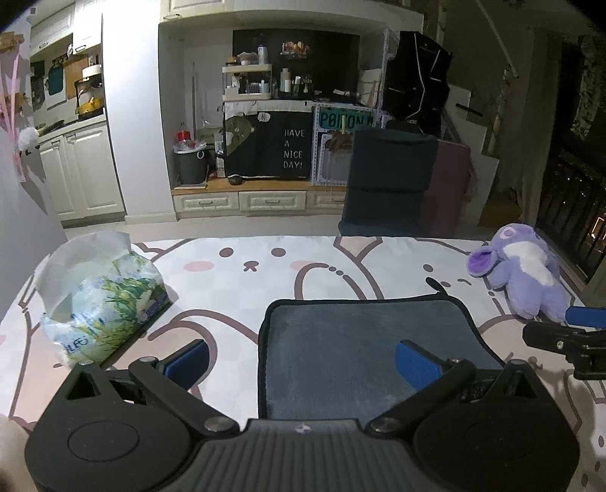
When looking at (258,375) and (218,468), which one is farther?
(258,375)

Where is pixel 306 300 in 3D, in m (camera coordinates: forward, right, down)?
(0.377, 0.007, 0.032)

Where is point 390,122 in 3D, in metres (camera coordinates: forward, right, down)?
(1.613, 0.591, -1.022)

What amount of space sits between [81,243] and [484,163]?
2536 mm

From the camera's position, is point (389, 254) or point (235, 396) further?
point (389, 254)

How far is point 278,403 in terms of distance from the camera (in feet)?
0.84

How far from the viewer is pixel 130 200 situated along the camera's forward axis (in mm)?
1848

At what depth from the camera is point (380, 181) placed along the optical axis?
1075 mm

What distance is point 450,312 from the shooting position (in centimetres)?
36.8

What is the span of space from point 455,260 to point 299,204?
164.4 cm

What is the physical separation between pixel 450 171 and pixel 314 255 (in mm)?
1701

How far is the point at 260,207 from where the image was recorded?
6.592 ft

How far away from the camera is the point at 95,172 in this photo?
164.6 cm

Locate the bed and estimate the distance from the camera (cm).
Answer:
[234, 299], 38.6 cm

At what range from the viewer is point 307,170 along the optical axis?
76.37 inches

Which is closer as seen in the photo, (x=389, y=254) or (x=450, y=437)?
(x=450, y=437)

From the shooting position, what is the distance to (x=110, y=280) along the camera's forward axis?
0.28 m

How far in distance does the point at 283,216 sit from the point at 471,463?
209.2cm
